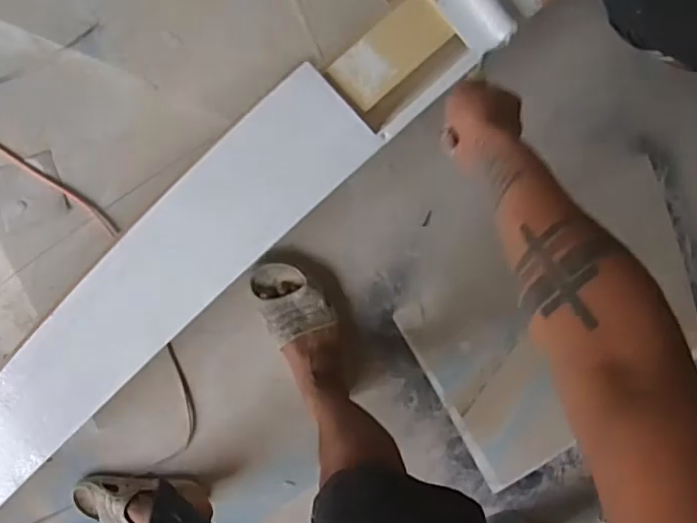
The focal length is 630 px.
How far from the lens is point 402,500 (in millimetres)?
622

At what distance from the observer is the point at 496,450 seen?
1.229 meters

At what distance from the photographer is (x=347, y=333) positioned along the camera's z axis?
1.096 metres

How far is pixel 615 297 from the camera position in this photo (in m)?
0.369

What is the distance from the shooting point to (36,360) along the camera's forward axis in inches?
32.00

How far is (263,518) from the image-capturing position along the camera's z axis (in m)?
1.169

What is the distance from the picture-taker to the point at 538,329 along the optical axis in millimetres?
408

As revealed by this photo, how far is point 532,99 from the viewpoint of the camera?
3.425 ft

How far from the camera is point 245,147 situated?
775 millimetres
